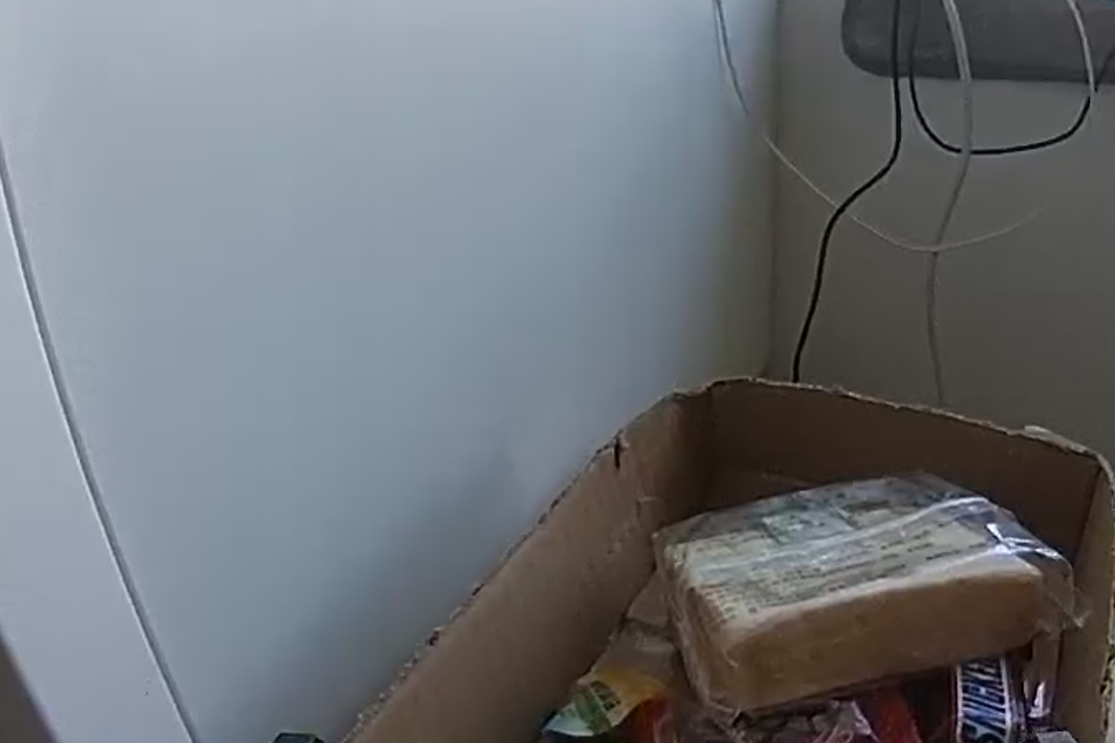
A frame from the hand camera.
Camera distance of the wrapped bread in centimeters? Answer in JSON.

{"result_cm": 28.9}

How far does the wrapped bread extend at its longest in centimeters? Answer in JSON.

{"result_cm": 11.7}

